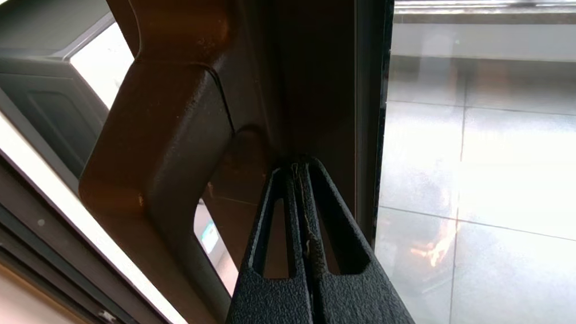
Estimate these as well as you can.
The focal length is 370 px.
Depth order question: does the point at [40, 48] come after the point at [427, 262] going away from the camera?
A. Yes
B. No
Answer:
B
need distance the point at [473, 100] to the point at [427, 262]
A. 52.4 cm
B. 33.9 cm
C. 22.0 cm
D. 80.8 cm
Answer:
D
Compare the point at [1, 42] with the point at [407, 214]: which one is closer to the camera?
A. the point at [1, 42]
B. the point at [407, 214]
Answer:
A
Of the point at [473, 100] and the point at [438, 240], which has the smaller depth?
A. the point at [473, 100]
B. the point at [438, 240]
Answer:
B
Estimate depth: the point at [525, 219].
A. 119.2 cm
B. 59.0 cm
Answer:
A
